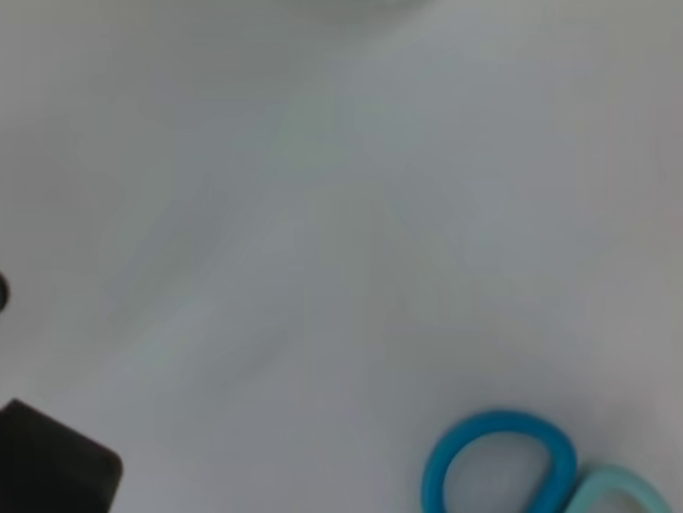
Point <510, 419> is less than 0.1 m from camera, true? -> No.
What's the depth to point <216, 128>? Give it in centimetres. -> 19.5 cm.
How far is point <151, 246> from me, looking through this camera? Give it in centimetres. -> 19.4 cm.
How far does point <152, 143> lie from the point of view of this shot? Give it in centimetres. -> 19.5 cm.
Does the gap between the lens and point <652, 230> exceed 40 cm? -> No.
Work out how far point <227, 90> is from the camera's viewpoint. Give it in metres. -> 0.195 m.
